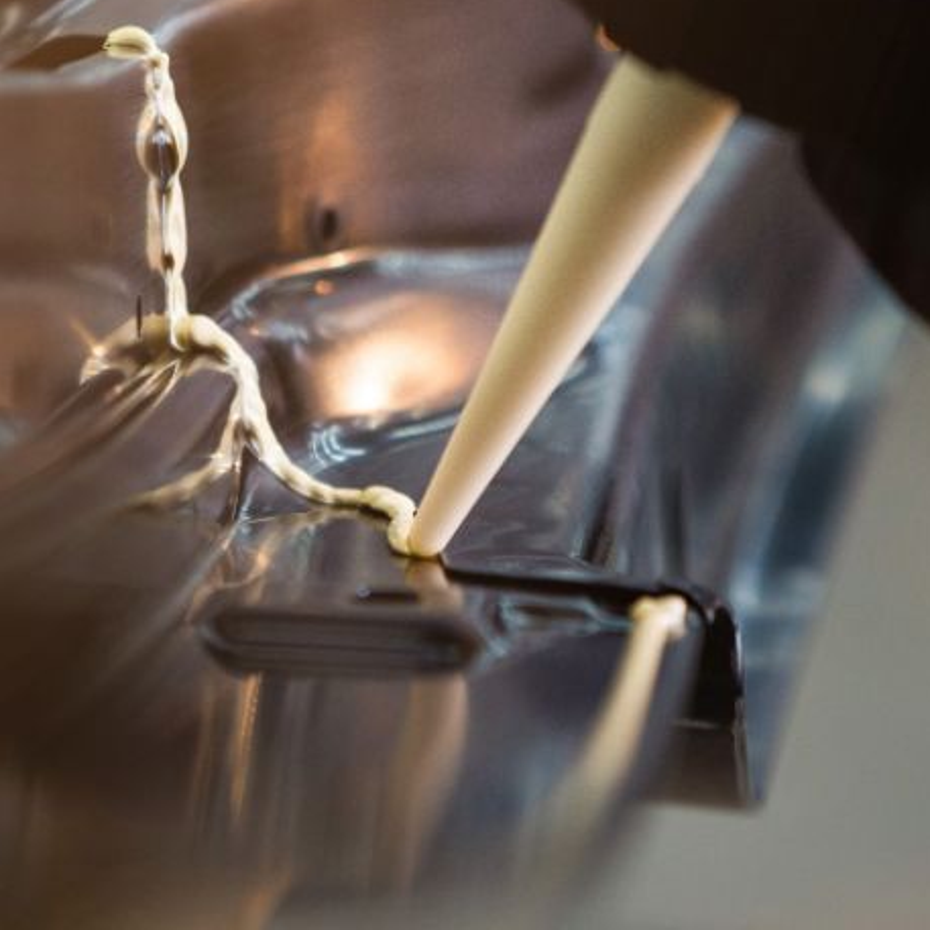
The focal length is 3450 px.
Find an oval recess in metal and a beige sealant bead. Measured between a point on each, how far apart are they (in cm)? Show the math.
Oval recess in metal: at (340, 637), depth: about 30.8 cm
Beige sealant bead: at (198, 332), depth: about 32.9 cm
Gap in the image plane: about 3.0 cm
Depth gap = 32.9 - 30.8 = 2.1 cm
Distance = sqrt(gap in the image plane^2 + depth gap^2) = sqrt(3.0^2 + 2.1^2) = 3.7 cm
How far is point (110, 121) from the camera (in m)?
0.333
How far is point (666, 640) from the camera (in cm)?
31.2
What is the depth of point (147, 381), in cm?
32.6
